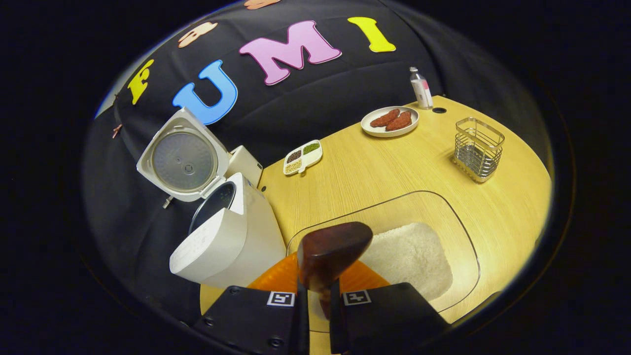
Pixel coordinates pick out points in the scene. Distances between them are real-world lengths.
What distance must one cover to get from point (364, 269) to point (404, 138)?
43.1 cm

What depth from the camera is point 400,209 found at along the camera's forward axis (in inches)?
10.15

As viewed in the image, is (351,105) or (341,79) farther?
(351,105)

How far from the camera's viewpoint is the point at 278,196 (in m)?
0.481

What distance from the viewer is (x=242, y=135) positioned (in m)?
0.629

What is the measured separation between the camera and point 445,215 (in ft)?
0.650

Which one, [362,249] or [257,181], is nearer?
[362,249]

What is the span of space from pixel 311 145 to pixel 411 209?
444mm

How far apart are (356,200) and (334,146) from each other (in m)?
0.282

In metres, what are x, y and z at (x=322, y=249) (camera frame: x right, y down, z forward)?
(0.003, 0.034, 0.063)

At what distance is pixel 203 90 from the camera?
0.427 metres

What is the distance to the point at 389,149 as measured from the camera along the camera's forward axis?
394 millimetres

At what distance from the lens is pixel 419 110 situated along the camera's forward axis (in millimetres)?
456

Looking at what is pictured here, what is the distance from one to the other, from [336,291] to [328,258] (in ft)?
0.115

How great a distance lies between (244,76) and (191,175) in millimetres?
480

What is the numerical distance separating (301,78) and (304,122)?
0.229 meters

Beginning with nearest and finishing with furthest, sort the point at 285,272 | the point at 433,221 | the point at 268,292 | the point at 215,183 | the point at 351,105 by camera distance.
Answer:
the point at 268,292 → the point at 285,272 → the point at 433,221 → the point at 215,183 → the point at 351,105

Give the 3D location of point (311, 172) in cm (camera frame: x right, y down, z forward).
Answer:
(-1.6, -3.0, 48.9)

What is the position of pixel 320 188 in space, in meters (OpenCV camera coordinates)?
(0.011, 0.020, 0.416)

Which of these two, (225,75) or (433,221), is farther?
(225,75)

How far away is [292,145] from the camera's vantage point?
71.5 centimetres

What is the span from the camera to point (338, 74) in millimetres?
514

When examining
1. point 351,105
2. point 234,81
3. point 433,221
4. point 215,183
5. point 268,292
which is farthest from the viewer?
point 351,105
